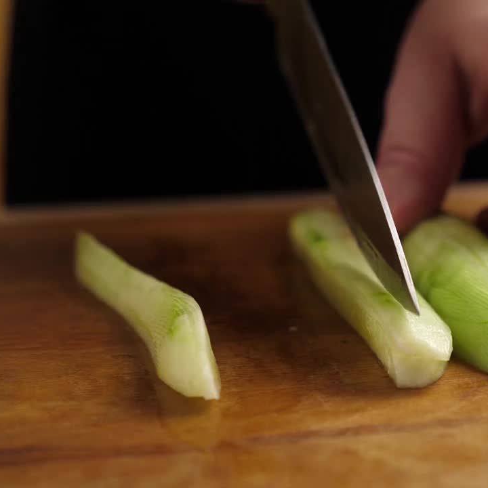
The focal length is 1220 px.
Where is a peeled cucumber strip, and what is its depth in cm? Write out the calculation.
Position in the image: (371, 300)
Endpoints: (294, 215), (438, 377)
Apparent size = √((438 - 294)² + (377 - 215)²) = 217 px
Real size ≈ 5.6 cm
Depth = focal length · real size / apparent size = 1220 · 5.6 / 217 = 31.5 cm
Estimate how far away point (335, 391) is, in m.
0.294
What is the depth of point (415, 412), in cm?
28.3
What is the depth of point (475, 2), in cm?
38.1
